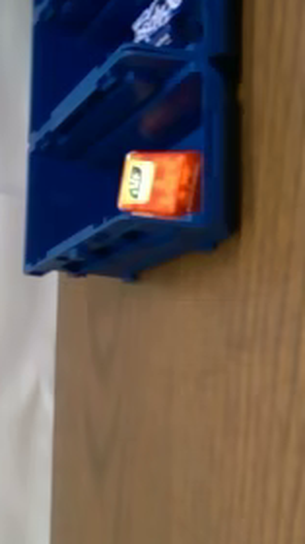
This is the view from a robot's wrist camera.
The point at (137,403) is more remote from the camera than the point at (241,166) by 0.064 m.
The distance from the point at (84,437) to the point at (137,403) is 0.094 m.
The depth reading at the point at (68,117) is 0.447 m.
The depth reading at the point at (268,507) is 0.338 m.
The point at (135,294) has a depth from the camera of 0.504 m.
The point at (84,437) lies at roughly 0.542 m from the camera.
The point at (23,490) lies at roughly 0.574 m from the camera.
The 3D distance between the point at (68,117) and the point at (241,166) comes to 0.121 m.
